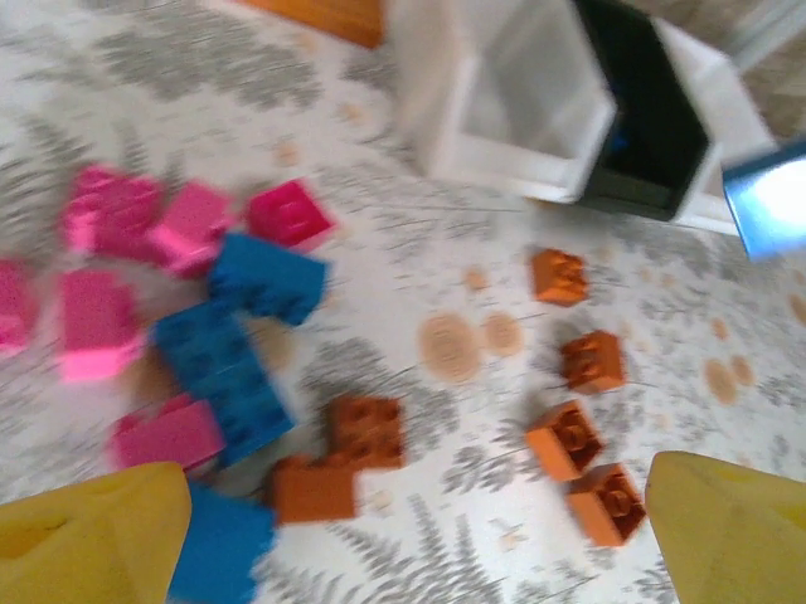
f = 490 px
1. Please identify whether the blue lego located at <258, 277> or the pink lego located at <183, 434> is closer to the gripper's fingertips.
the pink lego
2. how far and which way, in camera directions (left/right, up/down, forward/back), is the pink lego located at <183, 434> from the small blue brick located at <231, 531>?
1.8 cm left / 3.2 cm up / 0.5 cm forward
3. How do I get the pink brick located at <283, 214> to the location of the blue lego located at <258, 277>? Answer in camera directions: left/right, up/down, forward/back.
0.3 cm left / 3.2 cm down / 3.0 cm back
